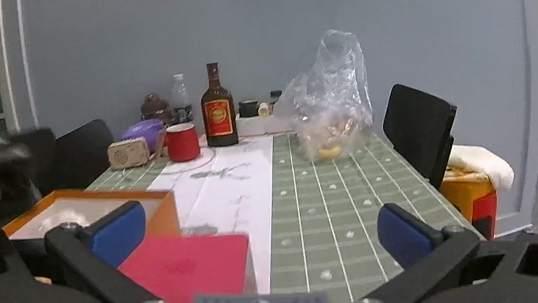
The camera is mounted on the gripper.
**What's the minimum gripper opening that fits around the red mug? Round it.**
roughly 4 inches

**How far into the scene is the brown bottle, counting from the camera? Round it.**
roughly 42 inches

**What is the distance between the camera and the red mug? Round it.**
roughly 38 inches

